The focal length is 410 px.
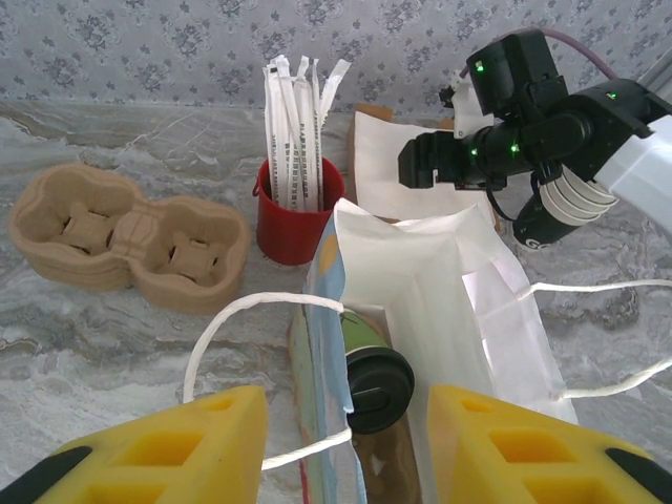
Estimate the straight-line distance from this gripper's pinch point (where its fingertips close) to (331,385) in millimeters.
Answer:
136

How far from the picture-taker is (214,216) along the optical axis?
43.2 centimetres

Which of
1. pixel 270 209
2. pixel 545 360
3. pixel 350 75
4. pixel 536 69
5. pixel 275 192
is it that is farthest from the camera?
pixel 350 75

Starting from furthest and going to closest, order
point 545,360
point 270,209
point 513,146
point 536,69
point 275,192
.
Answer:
point 275,192
point 270,209
point 513,146
point 536,69
point 545,360

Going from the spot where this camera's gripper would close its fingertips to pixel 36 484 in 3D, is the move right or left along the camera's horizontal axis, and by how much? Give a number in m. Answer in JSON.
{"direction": "left", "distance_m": 0.042}

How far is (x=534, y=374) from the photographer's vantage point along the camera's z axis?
255 millimetres

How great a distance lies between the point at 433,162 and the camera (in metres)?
0.486

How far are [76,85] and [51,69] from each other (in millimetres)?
33

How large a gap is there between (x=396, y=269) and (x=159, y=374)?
0.279m

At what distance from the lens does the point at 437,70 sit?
2.247 feet

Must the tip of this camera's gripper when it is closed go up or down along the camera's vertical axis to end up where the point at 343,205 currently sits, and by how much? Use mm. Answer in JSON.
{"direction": "up", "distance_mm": 66}

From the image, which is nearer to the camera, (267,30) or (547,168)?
(547,168)

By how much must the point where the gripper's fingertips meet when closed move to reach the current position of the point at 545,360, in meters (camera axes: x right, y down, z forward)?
(0.123, 0.031, 0.157)

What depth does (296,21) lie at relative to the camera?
1.864 feet

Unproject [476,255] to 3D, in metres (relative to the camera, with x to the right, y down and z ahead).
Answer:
(0.099, 0.002, 0.303)

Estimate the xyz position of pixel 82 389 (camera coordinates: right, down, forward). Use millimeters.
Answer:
(-265, 140, 418)

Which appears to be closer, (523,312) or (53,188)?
(523,312)

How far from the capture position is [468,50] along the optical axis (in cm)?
66.0

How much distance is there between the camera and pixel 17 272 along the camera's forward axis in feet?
1.508

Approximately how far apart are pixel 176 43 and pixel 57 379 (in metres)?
0.449

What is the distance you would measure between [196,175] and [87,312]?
227 mm

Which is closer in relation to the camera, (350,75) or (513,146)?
(513,146)

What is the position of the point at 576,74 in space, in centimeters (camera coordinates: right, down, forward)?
(43.2, -32.7, 74.6)

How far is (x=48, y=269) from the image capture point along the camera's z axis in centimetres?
38.7

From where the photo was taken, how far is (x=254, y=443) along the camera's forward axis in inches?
3.27

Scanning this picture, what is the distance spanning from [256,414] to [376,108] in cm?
62.9

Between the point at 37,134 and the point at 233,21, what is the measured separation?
0.308m
